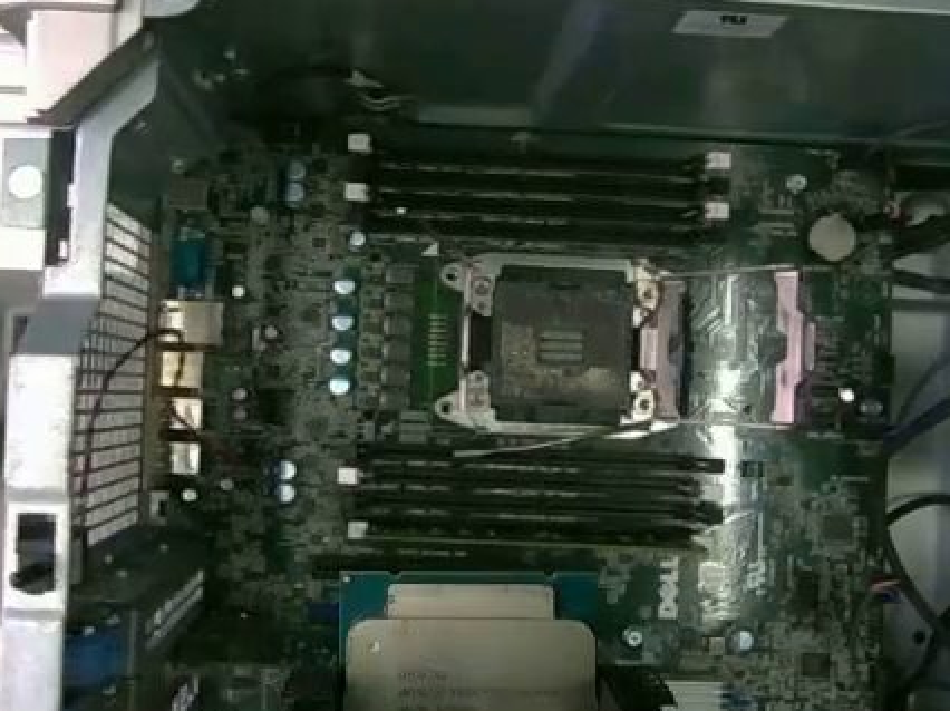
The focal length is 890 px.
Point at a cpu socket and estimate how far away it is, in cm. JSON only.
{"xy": [569, 339], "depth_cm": 37.2}
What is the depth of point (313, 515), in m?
0.370
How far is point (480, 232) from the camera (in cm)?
37.4
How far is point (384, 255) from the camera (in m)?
0.374
